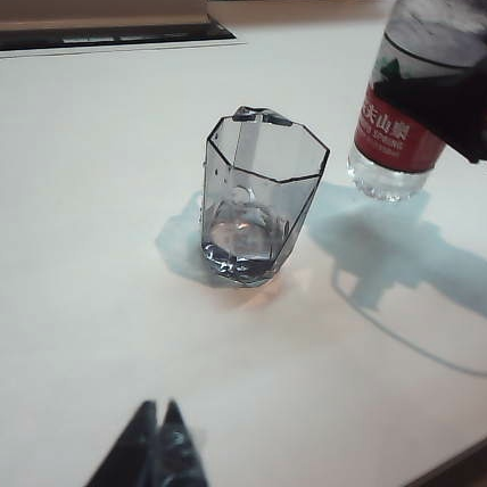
<question>Test item: indicate whether the bottle seen at (444, 23) is located left or right of the gripper.</question>
<answer>Right.</answer>
<question>Would the gripper still be short of the bottle seen at (444, 23) after advancing 10 centimetres in the direction it points? Reply YES or NO.</question>
<answer>YES.</answer>
<question>Which one, up or down in the camera frame, makes the tool point straight at the bottle seen at (444, 23)?</question>
<answer>Up.</answer>
